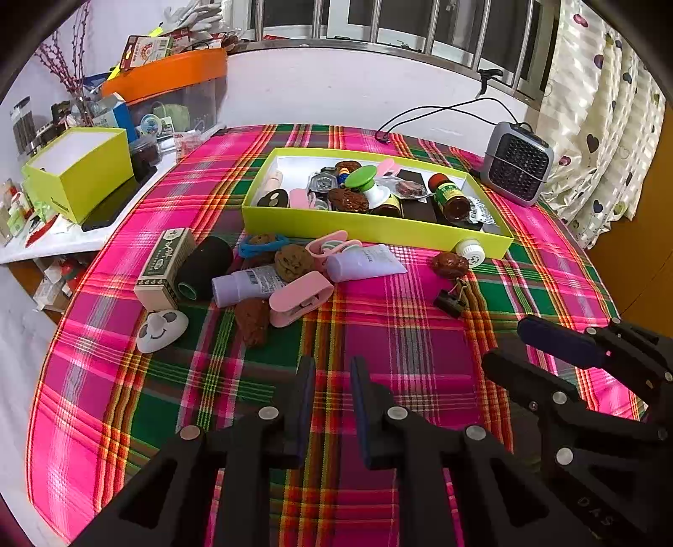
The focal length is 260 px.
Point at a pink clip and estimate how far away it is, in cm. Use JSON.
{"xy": [305, 295], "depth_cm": 17.3}
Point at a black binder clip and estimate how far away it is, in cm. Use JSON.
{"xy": [452, 301], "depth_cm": 20.0}
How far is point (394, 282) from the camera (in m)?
0.215
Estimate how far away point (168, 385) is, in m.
0.146
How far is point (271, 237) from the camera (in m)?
0.206
